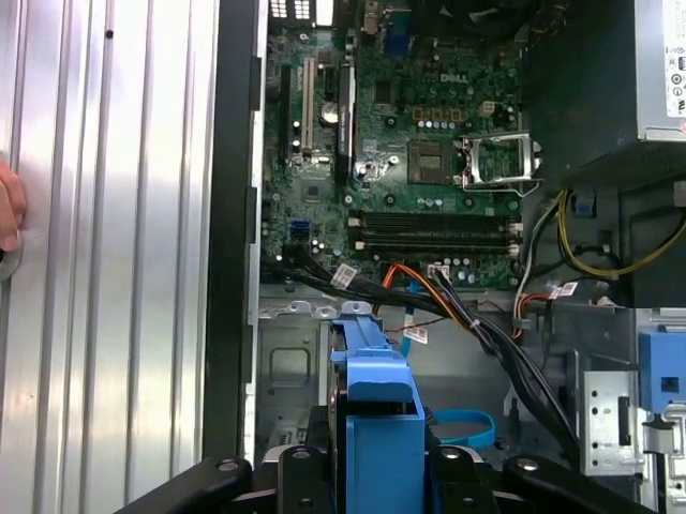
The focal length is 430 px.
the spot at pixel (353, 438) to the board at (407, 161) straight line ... 32.4 cm
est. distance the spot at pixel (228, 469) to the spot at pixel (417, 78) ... 39.0 cm
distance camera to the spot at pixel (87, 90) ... 40.7 cm
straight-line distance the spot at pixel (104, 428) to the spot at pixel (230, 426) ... 23.4 cm
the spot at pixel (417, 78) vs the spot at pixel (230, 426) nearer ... the spot at pixel (230, 426)
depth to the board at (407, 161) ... 39.9 cm
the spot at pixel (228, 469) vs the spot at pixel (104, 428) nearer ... the spot at pixel (228, 469)
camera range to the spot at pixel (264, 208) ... 38.3 cm
